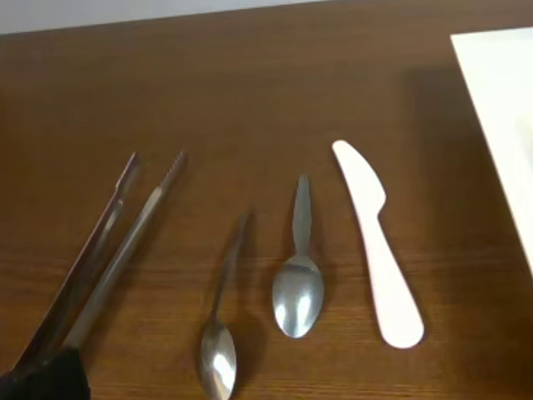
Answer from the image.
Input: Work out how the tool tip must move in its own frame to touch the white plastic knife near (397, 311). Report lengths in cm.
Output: Right 4.1 cm, down 9.9 cm and forward 14.0 cm
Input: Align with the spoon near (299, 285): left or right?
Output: Left
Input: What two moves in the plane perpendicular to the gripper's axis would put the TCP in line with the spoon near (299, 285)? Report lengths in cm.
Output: Left 1.3 cm and down 9.0 cm
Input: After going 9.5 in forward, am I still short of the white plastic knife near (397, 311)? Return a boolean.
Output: False
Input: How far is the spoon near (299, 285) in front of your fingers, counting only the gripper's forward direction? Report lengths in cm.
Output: 15.1 cm
